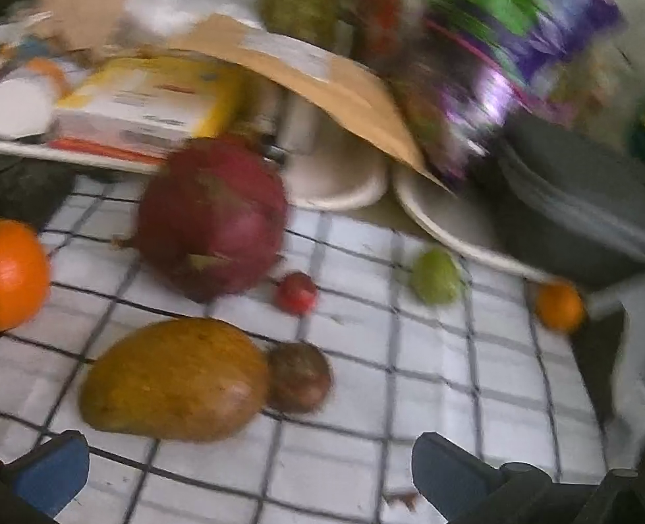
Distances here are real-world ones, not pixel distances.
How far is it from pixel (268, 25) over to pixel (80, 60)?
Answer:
0.155 m
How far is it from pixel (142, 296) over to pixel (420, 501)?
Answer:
0.161 m
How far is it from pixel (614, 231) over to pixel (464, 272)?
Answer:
0.099 m
